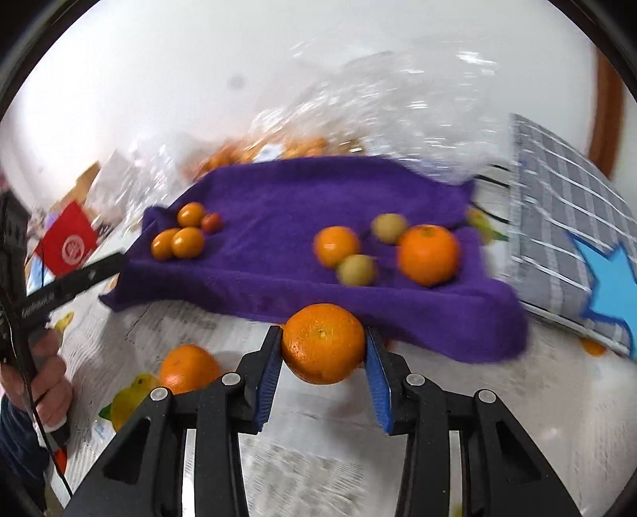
How far is the spot at (329, 183) from where the picture was taken?
(A) 60 cm
(B) 126 cm
(C) 29 cm
=> C
How far away from the viewer does the spot at (272, 130) sit?
(A) 64 cm
(B) 38 cm
=> B
The spot at (136, 267) closer than 30 cm to the lens?
(A) No
(B) Yes
=> B
Estimate how far the spot at (319, 154) lies from the spot at (329, 183) in the physical scene.
(A) 9 cm
(B) 38 cm
(C) 18 cm
=> A
